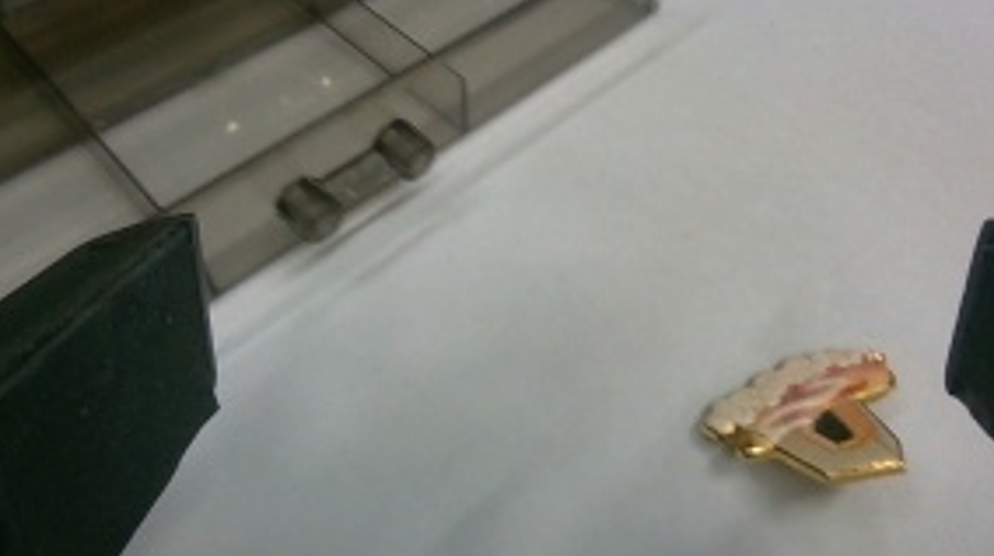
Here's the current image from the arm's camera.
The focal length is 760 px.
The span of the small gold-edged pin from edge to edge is 3 cm.
